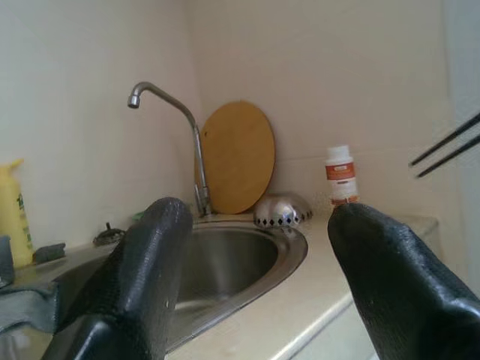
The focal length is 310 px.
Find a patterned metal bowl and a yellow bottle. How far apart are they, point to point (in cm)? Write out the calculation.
Patterned metal bowl: at (280, 211), depth: about 58.7 cm
Yellow bottle: at (15, 214), depth: about 56.9 cm
Offset across the image: about 49.9 cm
Depth offset = 58.7 - 56.9 = 1.8 cm
Distance = sqrt(offset across the image^2 + depth offset^2) = sqrt(49.9^2 + 1.8^2) = 49.9 cm
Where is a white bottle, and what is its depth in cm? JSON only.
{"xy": [341, 175], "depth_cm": 52.9}
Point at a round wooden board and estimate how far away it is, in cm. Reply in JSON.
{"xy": [236, 157], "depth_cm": 80.0}
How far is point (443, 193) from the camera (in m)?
0.458
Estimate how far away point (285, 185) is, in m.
0.708
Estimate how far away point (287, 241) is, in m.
0.497
